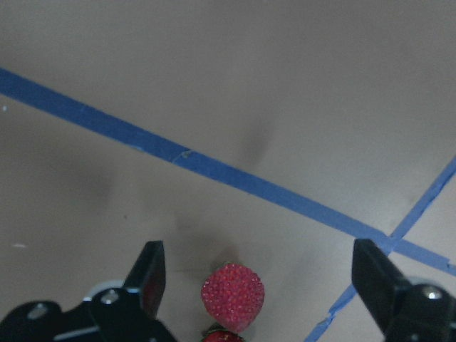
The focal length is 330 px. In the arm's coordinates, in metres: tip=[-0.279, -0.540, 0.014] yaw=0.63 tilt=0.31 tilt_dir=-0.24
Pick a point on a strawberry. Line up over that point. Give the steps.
Strawberry: pixel (233, 291)
Going straight down, the gripper lands at: (247, 226)
Error right in the image ≈ -0.013 m
Error up in the image ≈ -0.020 m
Image right, in the arm's axes = (cos(yaw), sin(yaw)) = (cos(0.63), sin(0.63)) = (0.808, 0.589)
Image up, in the arm's axes = (-sin(yaw), cos(yaw)) = (-0.589, 0.808)
Move = error right × image right + error up × image up = -0.013 × (0.808, 0.589) + (-0.020) × (-0.589, 0.808) = (0.001, -0.024) m
Goal = tip + move = (-0.279, -0.540) + (0.001, -0.024) = (-0.278, -0.564) m
Length of the move = √(0.001² + (-0.024)²) = 0.024 m
Lined up to begin with (within 0.02 m)? 0.024 ≥ 0.02, so no
